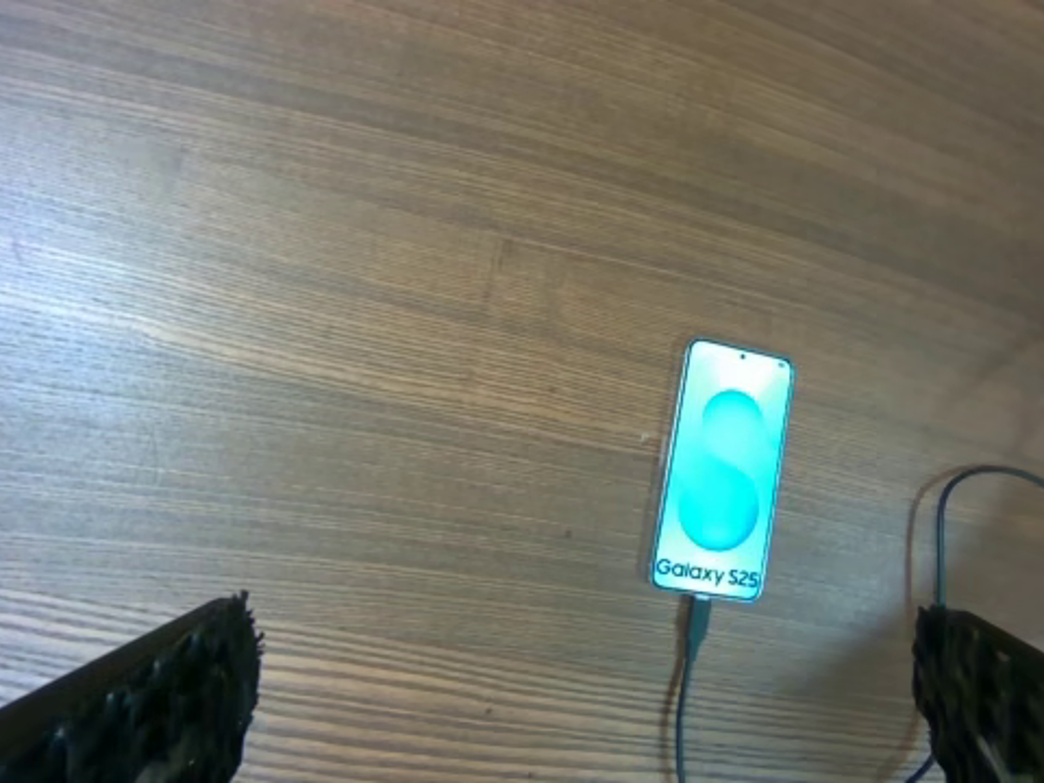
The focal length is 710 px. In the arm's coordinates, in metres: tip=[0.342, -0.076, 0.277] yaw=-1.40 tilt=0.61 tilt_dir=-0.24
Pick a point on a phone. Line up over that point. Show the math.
Phone: at (725, 449)
Spot straight below the gripper: (446, 508)
Offset right in the image ≈ 0.160 m
Offset up in the image ≈ 0.033 m
Image right, in the arm's axes = (cos(yaw), sin(yaw)) = (cos(-1.40), sin(-1.40)) = (0.170, -0.985)
Image up, in the arm's axes = (-sin(yaw), cos(yaw)) = (0.985, 0.170)
Move = offset right × image right + offset up × image up = 0.160 × (0.170, -0.985) + 0.033 × (0.985, 0.170) = (0.060, -0.152) m
New position = tip + move = (0.342, -0.076) + (0.060, -0.152) = (0.402, -0.228) m
Length of the move = √(0.060² + (-0.152)²) = 0.163 m
Lined up already (within 0.02 m)? 0.163 ≥ 0.02, so no
